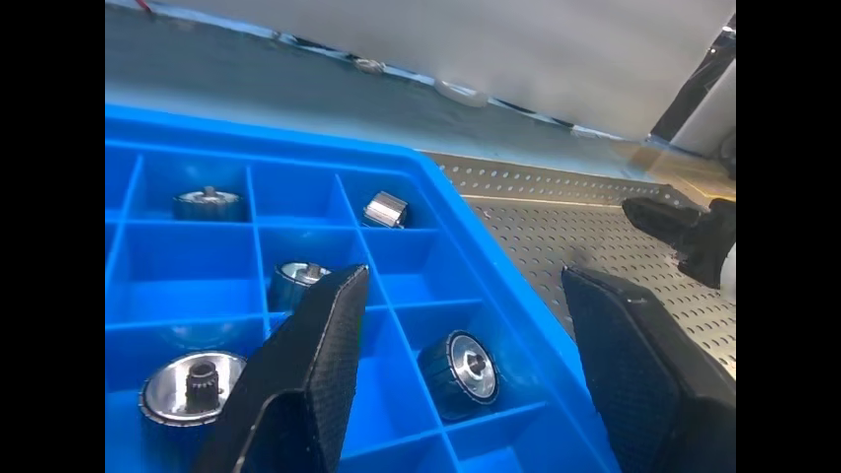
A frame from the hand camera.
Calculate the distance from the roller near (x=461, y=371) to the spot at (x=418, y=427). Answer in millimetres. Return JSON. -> {"result_mm": 35}
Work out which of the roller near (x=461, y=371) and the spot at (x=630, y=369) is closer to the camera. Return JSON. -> {"result": "spot at (x=630, y=369)"}
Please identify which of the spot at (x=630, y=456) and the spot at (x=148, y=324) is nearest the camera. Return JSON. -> {"result": "spot at (x=630, y=456)"}
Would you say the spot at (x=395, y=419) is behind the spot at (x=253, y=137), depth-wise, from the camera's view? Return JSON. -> {"result": false}
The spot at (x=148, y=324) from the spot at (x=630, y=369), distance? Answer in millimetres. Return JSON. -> {"result_mm": 144}
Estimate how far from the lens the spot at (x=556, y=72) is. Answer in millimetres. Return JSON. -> {"result_mm": 670}
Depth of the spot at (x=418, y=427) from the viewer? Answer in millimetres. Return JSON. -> {"result_mm": 145}
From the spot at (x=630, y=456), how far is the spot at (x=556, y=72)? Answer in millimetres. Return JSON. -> {"result_mm": 711}
